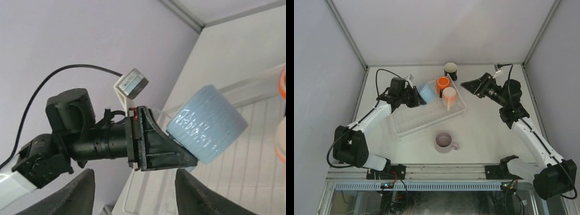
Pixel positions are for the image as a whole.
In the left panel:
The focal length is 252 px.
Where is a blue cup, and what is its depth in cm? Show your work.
Position in the image: (207, 123)
Endpoints: (184, 147), (229, 102)
Apparent size = sqrt((229 - 184)**2 + (147 - 102)**2) = 64 px
True size ~ 9.1 cm
Depth = focal length * true size / apparent size = 252 * 9.1 / 64 = 35.8 cm
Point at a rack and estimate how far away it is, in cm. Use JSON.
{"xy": [240, 174], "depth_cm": 49.1}
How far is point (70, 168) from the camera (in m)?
0.407
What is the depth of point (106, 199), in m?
0.918
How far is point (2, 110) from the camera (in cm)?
72.1
